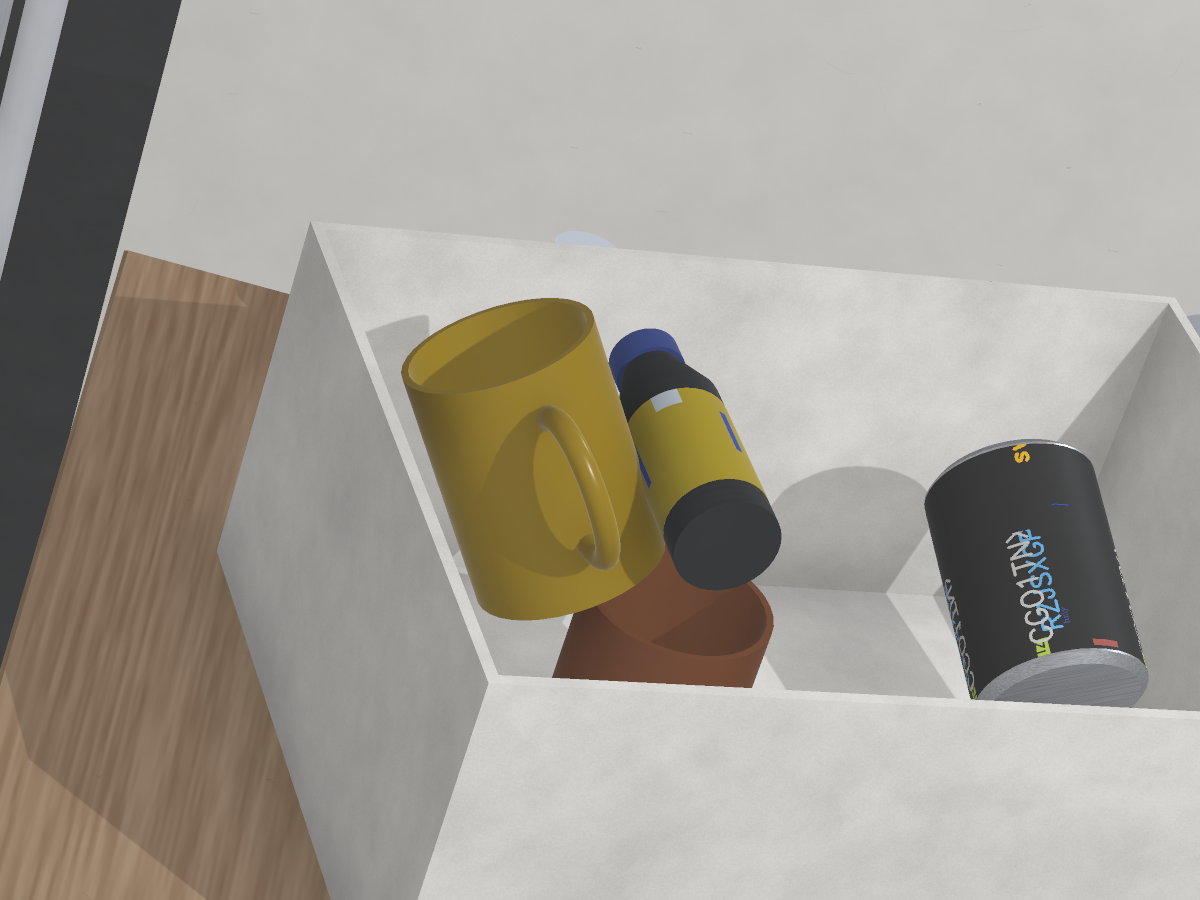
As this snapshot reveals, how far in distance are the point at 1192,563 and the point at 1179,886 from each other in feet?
0.708

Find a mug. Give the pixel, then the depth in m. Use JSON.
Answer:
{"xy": [533, 458], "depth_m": 1.858}

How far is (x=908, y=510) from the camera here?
2.099 meters

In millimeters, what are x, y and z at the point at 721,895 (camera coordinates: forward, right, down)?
(1792, 46, 169)

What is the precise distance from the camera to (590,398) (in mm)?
1864

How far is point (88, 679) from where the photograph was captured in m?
1.918

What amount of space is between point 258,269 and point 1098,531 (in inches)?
30.20

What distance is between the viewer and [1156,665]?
6.743 ft

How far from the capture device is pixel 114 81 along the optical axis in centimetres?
390.7

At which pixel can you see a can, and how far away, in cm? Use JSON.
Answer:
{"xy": [1034, 578], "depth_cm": 194.6}

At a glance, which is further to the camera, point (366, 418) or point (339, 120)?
point (339, 120)

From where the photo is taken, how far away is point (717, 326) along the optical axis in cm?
200.8

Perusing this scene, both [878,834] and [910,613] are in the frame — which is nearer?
[878,834]

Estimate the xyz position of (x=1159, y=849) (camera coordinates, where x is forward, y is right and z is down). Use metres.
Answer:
(1.841, 0.218, 0.156)

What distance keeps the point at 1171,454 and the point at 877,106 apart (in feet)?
1.718

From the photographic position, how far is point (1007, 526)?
77.20 inches

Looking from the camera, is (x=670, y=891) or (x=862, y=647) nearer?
(x=670, y=891)

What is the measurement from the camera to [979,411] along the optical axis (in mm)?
2076

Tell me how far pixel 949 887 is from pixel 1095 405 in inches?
13.36
